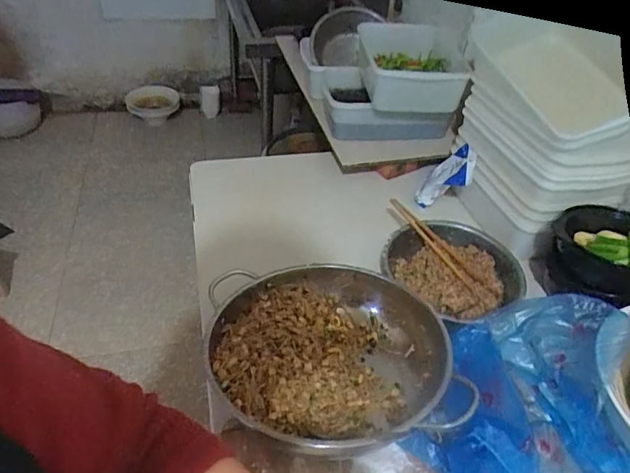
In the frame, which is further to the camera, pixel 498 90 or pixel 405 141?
pixel 405 141

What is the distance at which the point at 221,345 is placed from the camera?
25.15 inches

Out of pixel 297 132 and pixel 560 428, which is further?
pixel 297 132

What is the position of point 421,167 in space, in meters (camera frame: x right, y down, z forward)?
(0.247, -0.159, 1.062)

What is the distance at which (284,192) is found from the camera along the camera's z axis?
115.4 centimetres

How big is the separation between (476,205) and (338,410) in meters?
0.604

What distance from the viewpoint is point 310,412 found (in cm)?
59.6

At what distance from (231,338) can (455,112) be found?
71.9cm

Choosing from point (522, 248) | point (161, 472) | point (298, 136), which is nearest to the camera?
point (161, 472)

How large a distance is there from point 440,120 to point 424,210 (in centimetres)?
21.6

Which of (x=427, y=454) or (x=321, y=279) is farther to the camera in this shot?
(x=321, y=279)

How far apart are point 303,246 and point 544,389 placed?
2.288 feet

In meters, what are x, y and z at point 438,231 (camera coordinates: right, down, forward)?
(0.226, -0.010, 0.842)

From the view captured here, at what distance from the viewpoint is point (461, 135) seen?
3.289 feet

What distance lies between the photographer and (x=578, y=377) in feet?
2.025

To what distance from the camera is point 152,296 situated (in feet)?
5.841

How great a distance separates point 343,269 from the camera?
0.759 metres

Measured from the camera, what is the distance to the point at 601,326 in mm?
651

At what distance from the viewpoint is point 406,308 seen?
72.0 centimetres

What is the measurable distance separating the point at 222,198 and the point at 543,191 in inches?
27.59

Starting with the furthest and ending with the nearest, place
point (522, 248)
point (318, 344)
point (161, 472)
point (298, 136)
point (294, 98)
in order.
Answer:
1. point (294, 98)
2. point (298, 136)
3. point (522, 248)
4. point (318, 344)
5. point (161, 472)

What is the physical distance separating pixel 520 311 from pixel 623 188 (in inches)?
14.79

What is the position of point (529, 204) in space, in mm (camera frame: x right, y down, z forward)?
(386, -58, 824)
